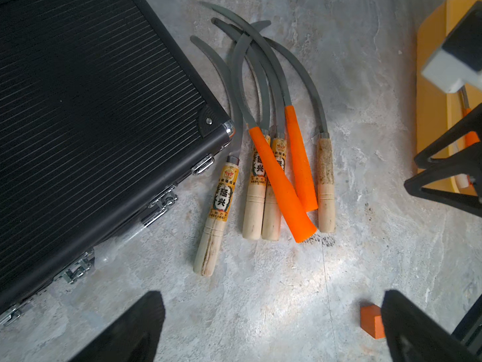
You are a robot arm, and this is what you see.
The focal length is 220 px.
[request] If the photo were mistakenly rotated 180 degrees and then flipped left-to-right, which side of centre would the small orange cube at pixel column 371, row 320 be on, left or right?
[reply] right
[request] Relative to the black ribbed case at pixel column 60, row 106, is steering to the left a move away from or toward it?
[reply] toward
